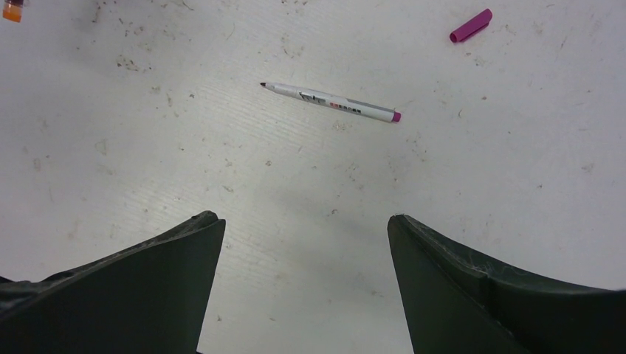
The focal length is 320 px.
Query: With the photo rotated by two full turns, is the magenta cap at 477,23 to the right or left of the white pen at 327,99? Answer in JSON.
Result: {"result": "right"}
Query: For someone standing across from the camera and looking straight back at it, is the white pen at 327,99 to the right or left of the magenta cap at 477,23? Answer in JSON.
Result: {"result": "right"}
